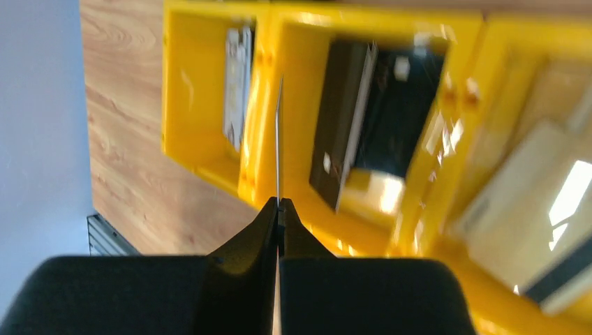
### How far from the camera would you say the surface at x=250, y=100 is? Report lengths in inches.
8.3 inches

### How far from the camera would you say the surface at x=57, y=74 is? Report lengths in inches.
21.3 inches

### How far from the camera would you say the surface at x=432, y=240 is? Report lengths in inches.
6.0 inches

